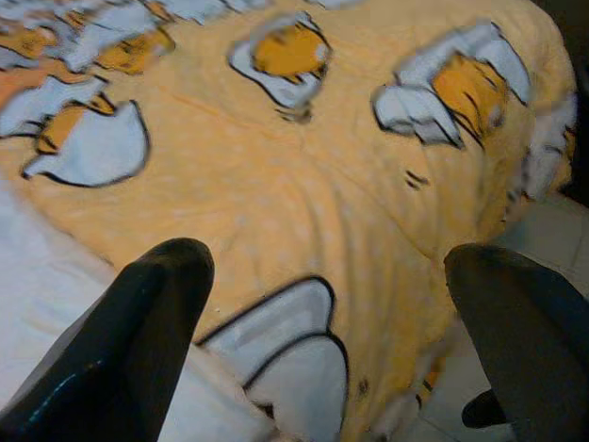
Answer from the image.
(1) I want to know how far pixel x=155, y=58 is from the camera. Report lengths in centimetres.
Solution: ~51.8 cm
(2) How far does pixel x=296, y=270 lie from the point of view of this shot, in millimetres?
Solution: ~307 mm
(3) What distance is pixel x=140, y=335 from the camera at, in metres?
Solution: ~0.064 m
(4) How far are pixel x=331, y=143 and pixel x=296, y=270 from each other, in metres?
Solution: ~0.151 m
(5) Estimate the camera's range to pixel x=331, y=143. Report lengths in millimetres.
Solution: ~392 mm
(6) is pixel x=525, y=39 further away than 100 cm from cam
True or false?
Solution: false
